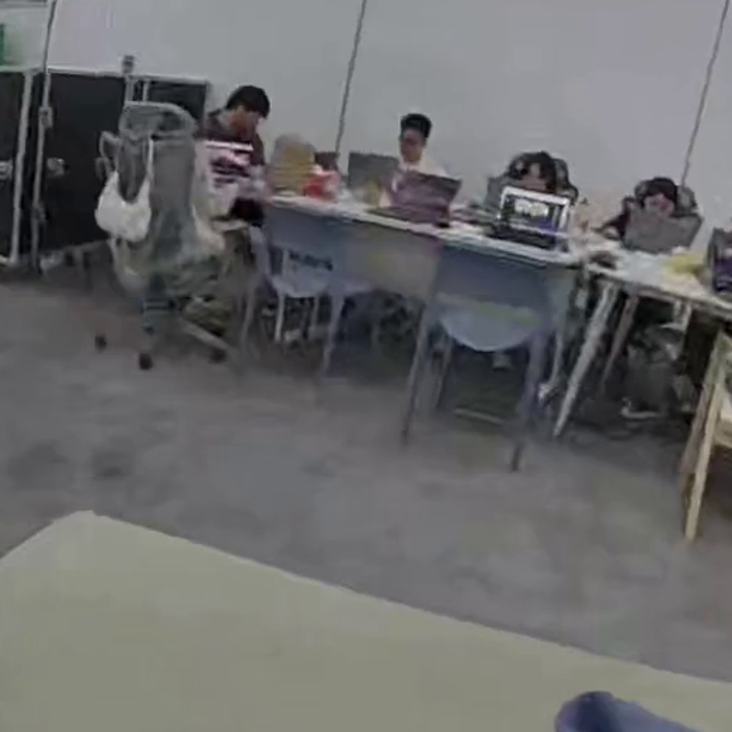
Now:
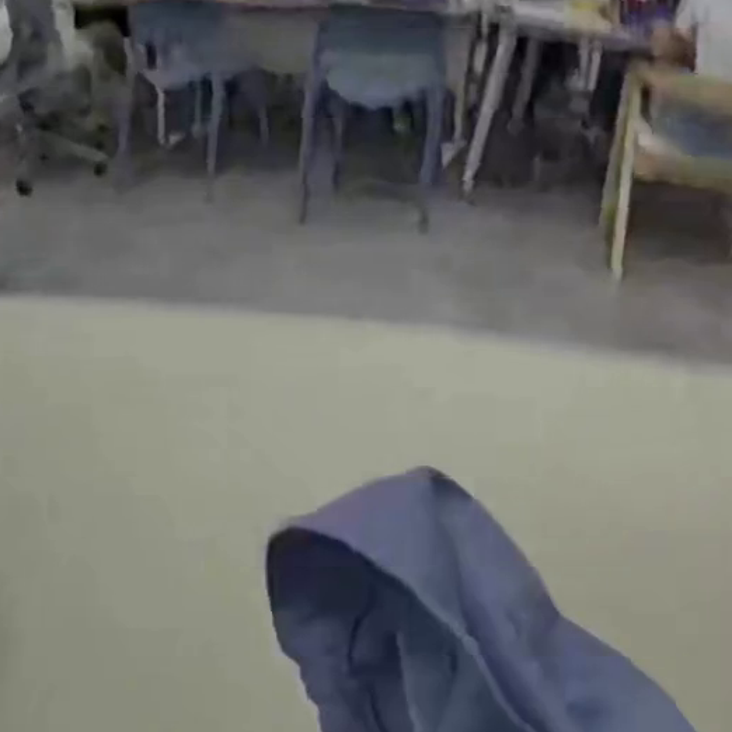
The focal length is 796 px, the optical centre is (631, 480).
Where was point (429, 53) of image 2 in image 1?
[535, 302]
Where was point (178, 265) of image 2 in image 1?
[286, 476]
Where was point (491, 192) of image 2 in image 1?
[582, 435]
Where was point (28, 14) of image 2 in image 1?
[168, 202]
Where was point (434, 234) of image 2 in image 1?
[525, 473]
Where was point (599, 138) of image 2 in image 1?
[686, 390]
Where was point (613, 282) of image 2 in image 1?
[685, 544]
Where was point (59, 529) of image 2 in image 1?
out of view
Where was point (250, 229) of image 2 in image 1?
[354, 448]
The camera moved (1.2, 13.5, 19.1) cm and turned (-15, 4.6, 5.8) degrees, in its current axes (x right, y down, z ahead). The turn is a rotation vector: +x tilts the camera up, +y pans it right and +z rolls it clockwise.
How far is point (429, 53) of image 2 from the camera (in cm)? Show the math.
Match in image 1: (535, 302)
Lens distortion: too large to triangulate
Estimated depth ~ 235.2 cm
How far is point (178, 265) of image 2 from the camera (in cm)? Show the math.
Match in image 1: (286, 476)
Lens distortion: too large to triangulate
Estimated depth ~ 213.3 cm
